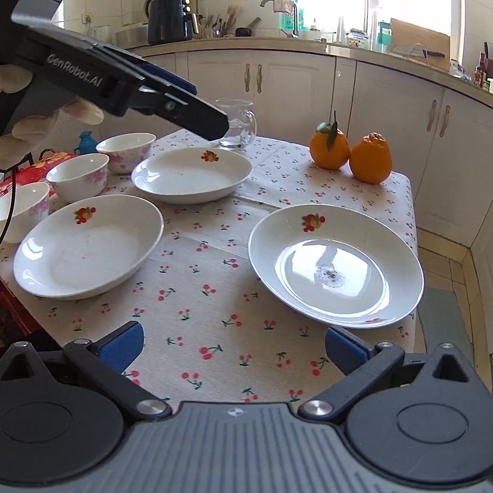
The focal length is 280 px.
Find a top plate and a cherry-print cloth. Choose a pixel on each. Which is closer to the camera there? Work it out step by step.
Top plate: at (193, 175), depth ≈ 46.0 cm
Cherry-print cloth: at (220, 339), depth ≈ 22.8 cm
Compare the depths: 22.8 < 46.0
Answer: cherry-print cloth
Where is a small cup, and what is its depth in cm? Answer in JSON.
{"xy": [127, 149], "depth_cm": 42.3}
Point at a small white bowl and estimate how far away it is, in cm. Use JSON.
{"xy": [81, 177], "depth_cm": 35.7}
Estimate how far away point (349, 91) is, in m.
0.96
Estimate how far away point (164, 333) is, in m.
0.23
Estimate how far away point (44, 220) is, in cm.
30.4
